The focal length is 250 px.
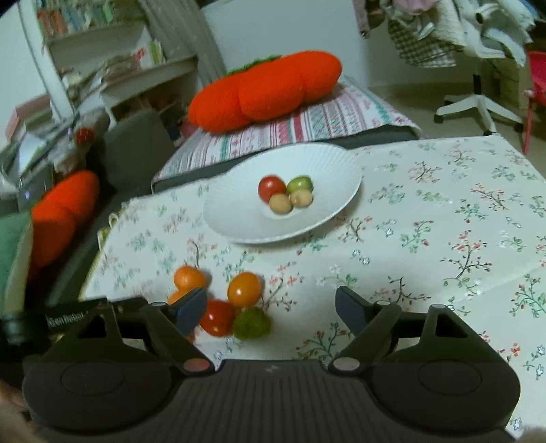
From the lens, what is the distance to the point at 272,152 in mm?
397

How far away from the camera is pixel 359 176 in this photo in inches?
10.81

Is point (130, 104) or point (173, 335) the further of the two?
point (130, 104)

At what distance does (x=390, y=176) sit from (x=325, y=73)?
24.8 cm

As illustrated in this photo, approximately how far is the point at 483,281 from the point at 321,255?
0.170 metres

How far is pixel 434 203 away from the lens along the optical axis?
0.262 meters

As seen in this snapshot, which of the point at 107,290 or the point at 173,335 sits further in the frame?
the point at 107,290

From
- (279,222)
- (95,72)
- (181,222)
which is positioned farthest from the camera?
(95,72)

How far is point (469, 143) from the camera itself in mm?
325

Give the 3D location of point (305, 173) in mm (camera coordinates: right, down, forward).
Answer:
(50, -85, 365)

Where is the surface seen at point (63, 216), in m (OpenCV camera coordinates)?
(-0.414, -0.030, 0.381)

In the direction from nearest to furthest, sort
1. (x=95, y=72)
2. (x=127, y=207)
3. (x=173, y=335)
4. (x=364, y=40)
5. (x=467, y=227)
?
1. (x=173, y=335)
2. (x=467, y=227)
3. (x=127, y=207)
4. (x=95, y=72)
5. (x=364, y=40)

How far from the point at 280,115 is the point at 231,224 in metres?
0.279

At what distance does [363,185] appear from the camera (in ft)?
1.092

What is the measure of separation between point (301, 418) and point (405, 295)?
0.630ft

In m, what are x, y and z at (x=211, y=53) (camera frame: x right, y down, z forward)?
(-0.428, -1.293, 1.472)

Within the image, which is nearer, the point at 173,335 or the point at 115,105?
the point at 173,335

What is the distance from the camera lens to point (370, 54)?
1.345 meters

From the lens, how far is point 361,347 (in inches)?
2.49

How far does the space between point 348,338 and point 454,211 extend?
19.6cm

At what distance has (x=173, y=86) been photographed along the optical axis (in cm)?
162.0

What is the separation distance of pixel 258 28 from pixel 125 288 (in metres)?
1.857

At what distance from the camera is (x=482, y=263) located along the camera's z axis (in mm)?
181
